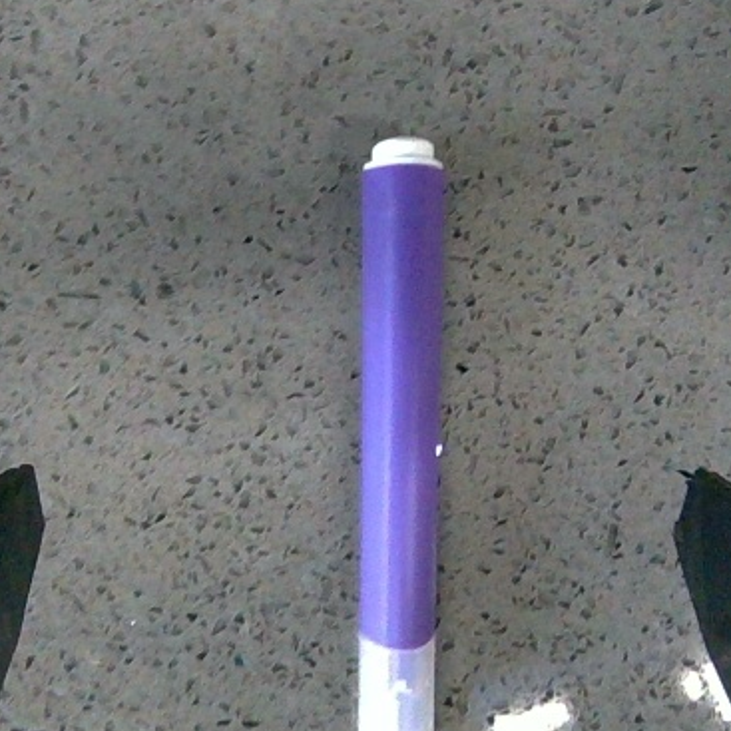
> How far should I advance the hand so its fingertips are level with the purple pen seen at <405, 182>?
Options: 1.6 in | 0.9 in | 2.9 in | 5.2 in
2.9 in
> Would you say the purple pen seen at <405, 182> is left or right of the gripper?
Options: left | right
right
